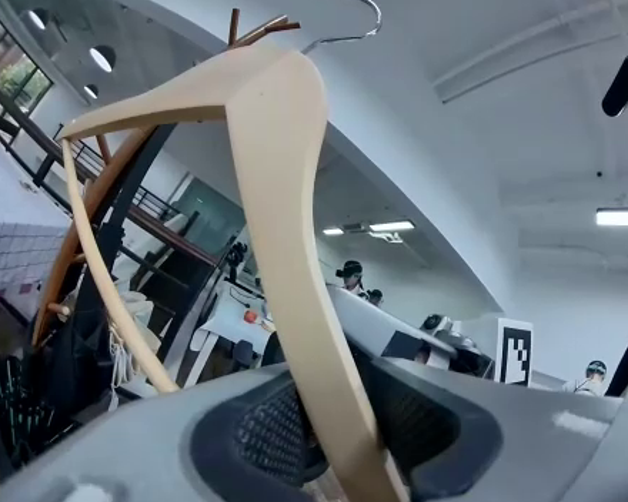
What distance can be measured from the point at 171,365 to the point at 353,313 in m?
1.784

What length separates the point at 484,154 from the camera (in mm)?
2007

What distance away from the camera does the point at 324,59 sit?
1.355 m

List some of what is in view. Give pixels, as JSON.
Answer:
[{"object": "coat rack", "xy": [57, 274]}, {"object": "metal hook", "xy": [376, 10]}]

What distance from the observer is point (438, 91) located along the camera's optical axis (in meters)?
1.706

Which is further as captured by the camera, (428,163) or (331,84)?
(428,163)

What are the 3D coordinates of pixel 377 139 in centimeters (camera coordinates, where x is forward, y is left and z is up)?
(152.2, -47.8, 87.8)

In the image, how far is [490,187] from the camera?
208.7 cm

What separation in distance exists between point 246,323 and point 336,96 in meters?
1.699

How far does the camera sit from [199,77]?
100mm

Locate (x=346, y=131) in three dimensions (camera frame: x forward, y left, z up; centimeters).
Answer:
(142.4, -21.6, 85.9)

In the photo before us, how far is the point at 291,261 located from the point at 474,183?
2.729 metres

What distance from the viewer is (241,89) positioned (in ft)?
0.298

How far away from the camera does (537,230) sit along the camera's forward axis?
2.123 metres

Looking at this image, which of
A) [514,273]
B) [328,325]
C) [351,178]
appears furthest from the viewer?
[351,178]

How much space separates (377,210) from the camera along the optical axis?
4654mm

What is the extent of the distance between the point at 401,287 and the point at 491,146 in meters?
3.464

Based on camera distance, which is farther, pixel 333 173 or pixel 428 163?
pixel 333 173
